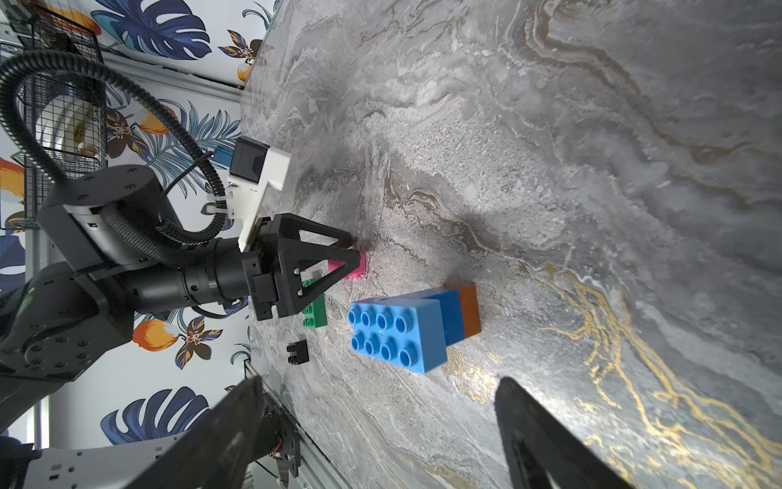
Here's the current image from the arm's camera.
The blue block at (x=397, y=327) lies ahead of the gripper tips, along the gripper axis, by 4.9 cm.
